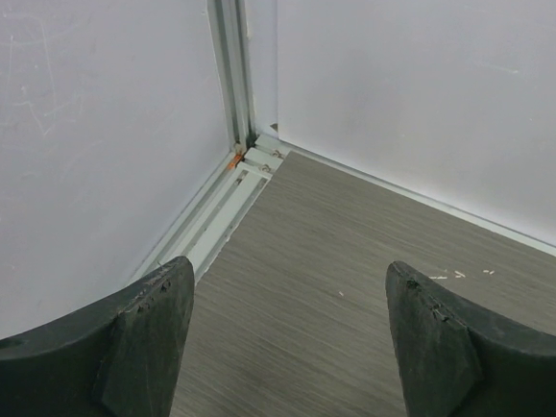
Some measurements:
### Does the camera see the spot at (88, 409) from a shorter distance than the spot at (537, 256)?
Yes

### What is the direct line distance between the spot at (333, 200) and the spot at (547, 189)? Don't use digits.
Twenty-four centimetres

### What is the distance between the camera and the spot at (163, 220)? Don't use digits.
Fifty-two centimetres

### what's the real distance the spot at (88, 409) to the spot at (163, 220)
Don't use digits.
Forty-six centimetres

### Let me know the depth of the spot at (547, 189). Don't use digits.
Forty-three centimetres

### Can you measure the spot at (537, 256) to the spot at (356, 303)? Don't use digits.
Twenty-two centimetres

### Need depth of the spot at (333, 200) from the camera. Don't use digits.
Fifty-two centimetres

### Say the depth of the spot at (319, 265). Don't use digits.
Forty-six centimetres

